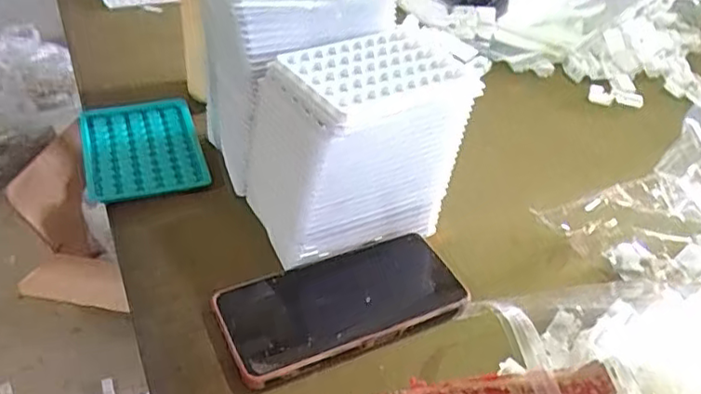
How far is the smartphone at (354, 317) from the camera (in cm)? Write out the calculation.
Opposite edges: (227, 347), (444, 262)
True span parallel to the image plane ≈ 15.9 cm
Apparent span = √((444 - 227)² + (347 - 262)²) = 233 px
Focal length ≈ 630 px
Distance = focal length · true span / apparent span = 630 · 15.9 / 233 = 43.0 cm
